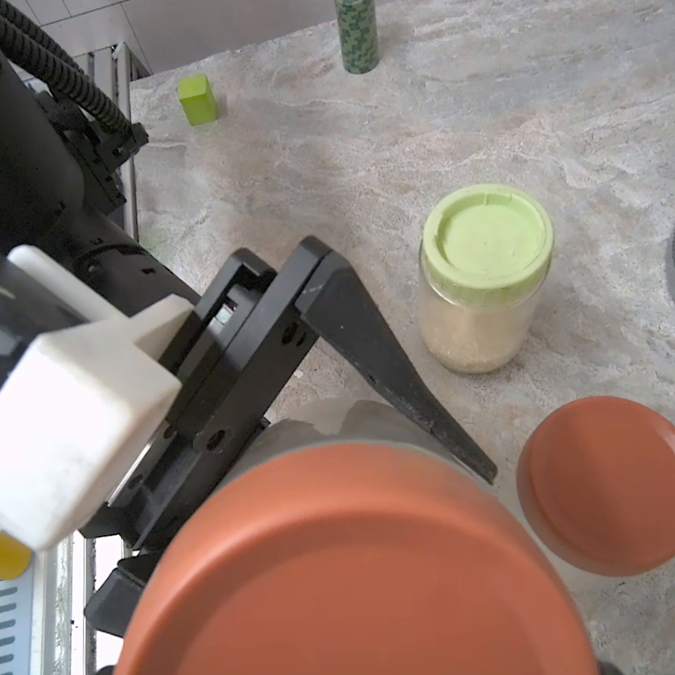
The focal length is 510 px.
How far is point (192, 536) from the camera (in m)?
0.083
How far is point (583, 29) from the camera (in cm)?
55.1
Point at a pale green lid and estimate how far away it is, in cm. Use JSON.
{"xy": [488, 229], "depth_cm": 33.5}
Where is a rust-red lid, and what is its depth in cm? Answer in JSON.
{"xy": [357, 664], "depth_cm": 8.0}
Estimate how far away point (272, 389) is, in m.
0.173
